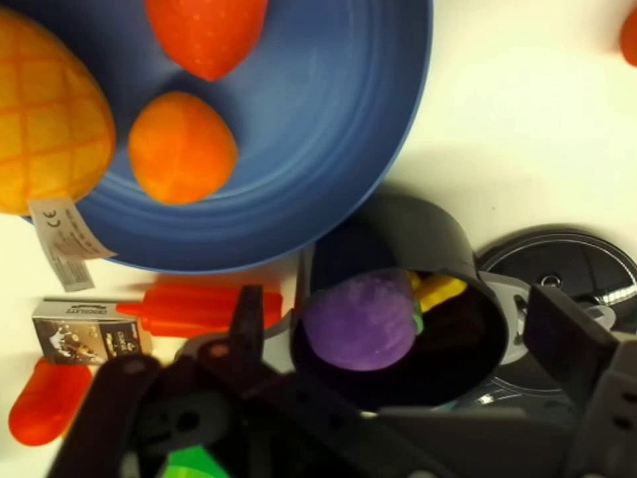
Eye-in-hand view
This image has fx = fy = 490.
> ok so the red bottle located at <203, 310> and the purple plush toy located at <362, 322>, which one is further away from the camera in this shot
The red bottle is farther.
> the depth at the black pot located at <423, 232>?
I'd estimate 25.9 cm.
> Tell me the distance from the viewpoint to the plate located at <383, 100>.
It's roughly 25.5 cm from the lens.
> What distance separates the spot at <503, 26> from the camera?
The camera is 25.3 cm from the spot at <503, 26>.
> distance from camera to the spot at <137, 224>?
Maybe 29.8 cm.
